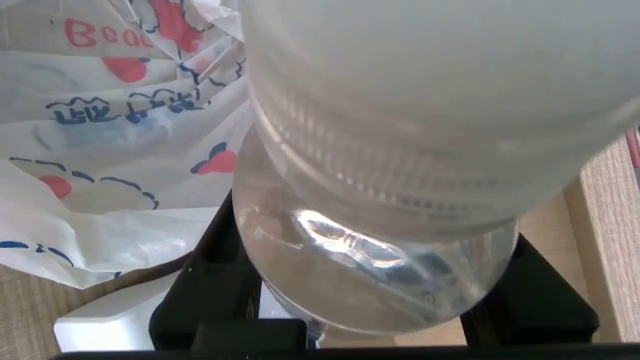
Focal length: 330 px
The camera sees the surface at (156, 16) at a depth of 9.1 inches.
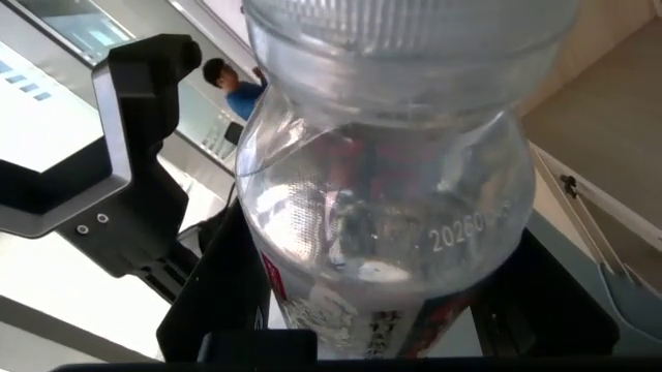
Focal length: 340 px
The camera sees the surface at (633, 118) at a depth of 22.6 inches.
